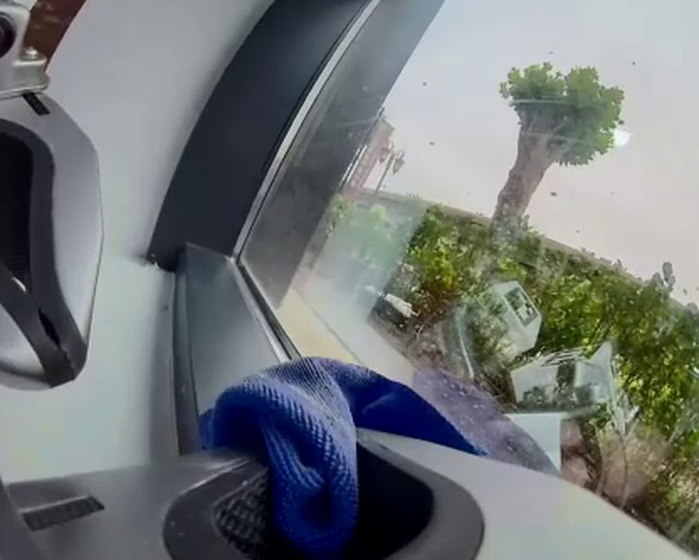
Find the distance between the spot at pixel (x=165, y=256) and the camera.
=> Around 32.6 cm.
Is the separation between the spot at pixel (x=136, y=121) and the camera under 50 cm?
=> Yes.
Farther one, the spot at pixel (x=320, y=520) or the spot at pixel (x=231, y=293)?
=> The spot at pixel (x=231, y=293).
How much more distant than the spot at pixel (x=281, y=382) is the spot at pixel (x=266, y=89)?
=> Around 22.4 cm.
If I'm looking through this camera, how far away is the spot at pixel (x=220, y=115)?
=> Around 30.1 cm.
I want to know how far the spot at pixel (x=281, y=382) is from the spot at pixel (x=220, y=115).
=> Around 37.7 cm.
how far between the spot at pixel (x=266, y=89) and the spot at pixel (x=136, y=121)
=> Around 18.8 cm.
